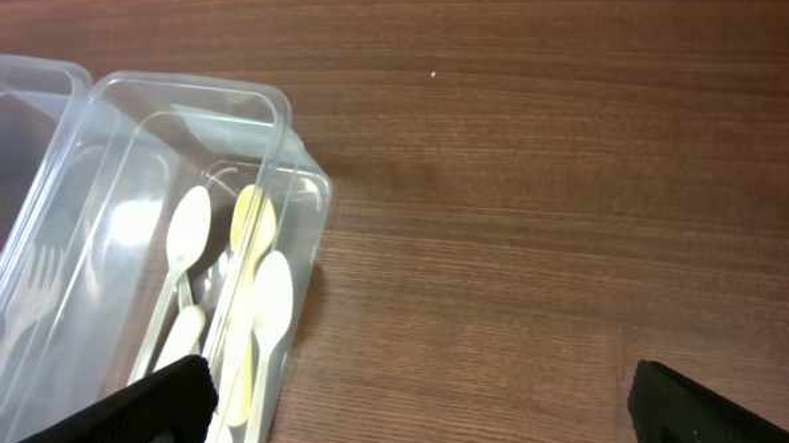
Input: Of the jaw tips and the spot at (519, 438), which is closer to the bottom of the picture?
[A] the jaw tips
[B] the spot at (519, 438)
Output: B
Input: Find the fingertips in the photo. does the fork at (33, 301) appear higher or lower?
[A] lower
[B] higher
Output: B
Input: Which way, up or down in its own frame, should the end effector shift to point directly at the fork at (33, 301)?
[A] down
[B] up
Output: A
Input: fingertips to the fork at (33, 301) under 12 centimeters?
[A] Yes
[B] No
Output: B
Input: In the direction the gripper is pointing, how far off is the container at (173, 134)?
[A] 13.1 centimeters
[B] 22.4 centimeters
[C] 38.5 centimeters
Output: B
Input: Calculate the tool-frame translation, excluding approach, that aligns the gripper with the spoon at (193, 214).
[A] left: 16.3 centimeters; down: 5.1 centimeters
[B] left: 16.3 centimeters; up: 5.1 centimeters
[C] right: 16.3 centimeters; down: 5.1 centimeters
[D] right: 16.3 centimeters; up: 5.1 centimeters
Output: A
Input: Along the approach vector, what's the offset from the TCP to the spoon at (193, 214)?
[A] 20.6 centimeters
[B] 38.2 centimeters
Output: A
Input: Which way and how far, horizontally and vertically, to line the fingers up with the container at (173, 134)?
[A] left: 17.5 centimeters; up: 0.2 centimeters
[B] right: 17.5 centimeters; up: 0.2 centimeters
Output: A
